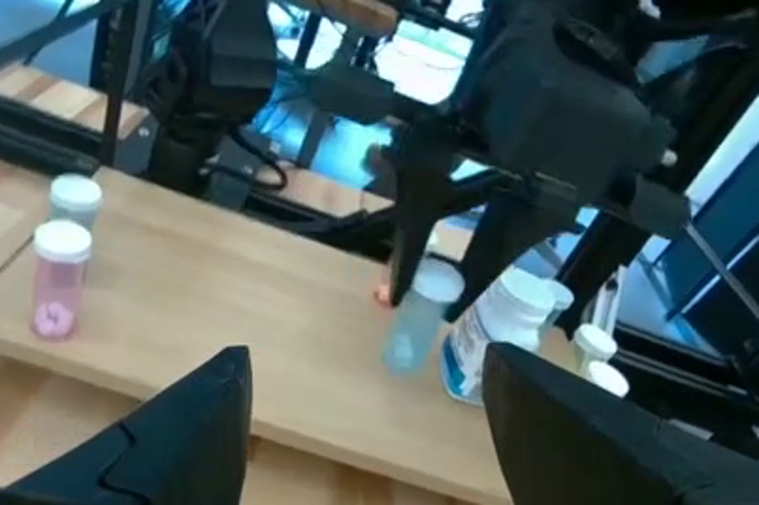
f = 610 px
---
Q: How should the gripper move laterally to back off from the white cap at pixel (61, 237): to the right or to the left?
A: right
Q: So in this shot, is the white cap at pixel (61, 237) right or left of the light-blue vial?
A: left
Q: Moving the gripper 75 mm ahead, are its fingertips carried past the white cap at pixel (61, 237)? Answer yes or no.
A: no
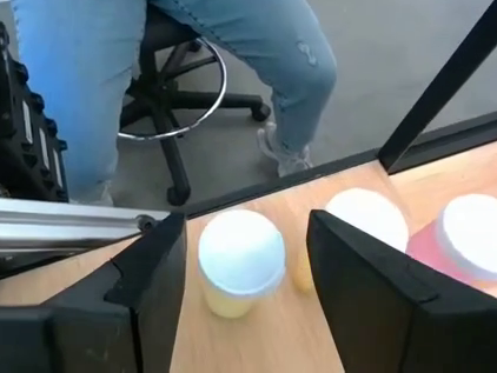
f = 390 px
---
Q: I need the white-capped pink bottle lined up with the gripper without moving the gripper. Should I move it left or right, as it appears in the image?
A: left
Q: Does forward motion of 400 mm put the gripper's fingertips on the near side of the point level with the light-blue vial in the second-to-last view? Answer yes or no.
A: no
